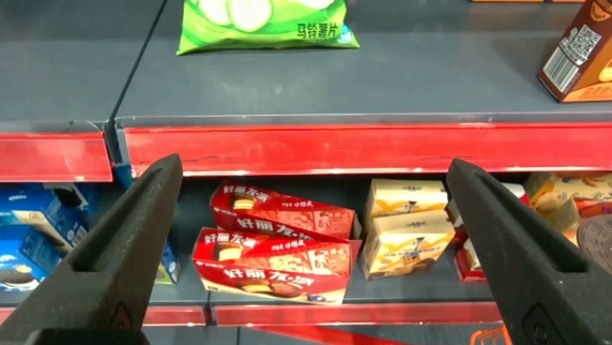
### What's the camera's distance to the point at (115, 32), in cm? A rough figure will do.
36 centimetres.

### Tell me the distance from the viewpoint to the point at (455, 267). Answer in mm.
631 millimetres.

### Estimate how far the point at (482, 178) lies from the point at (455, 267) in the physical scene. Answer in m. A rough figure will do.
0.59 metres.

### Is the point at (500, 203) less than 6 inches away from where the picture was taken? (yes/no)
Yes.

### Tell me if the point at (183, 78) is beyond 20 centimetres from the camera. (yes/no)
Yes.

